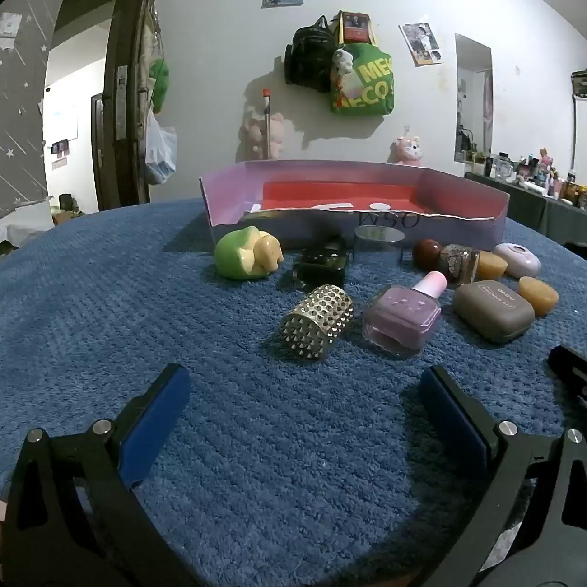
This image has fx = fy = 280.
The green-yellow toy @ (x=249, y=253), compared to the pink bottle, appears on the left side in the image.
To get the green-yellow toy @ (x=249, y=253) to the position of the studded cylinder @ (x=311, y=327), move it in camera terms 4.0 centimetres right, 4.0 centimetres down and 6.3 centimetres back.
